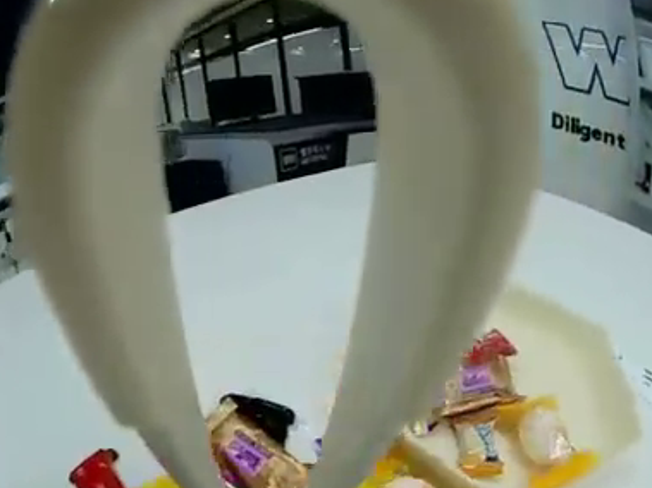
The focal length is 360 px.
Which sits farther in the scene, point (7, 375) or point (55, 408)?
point (7, 375)

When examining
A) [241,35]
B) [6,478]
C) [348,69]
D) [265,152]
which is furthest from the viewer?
[241,35]

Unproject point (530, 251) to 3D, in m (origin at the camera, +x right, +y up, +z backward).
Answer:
(0.285, 0.003, -0.448)

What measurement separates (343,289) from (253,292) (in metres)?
0.089

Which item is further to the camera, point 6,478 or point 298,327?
point 298,327

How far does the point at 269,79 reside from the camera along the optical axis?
111.39 inches

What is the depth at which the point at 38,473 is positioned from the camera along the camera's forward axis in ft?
0.466

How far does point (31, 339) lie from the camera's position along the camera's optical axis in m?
0.279

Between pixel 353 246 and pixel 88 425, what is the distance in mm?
352

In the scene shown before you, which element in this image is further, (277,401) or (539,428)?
(277,401)

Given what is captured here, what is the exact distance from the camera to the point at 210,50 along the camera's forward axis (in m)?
4.486

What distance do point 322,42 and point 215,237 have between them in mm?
3668

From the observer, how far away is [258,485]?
149 millimetres

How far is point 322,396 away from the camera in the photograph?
0.226 m

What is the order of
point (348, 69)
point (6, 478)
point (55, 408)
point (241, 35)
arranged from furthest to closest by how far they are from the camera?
point (241, 35) → point (348, 69) → point (55, 408) → point (6, 478)

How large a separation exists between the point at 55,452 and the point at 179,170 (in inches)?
102.61

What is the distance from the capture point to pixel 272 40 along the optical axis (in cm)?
385.6

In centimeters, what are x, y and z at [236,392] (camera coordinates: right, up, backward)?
(-6.0, -10.2, -22.8)

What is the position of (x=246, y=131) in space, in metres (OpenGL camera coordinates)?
(-0.487, 0.756, -2.277)

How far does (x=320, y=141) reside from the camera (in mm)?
2283

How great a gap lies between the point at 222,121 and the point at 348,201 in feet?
7.810

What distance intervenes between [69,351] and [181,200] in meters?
2.474

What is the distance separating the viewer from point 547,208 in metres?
0.650
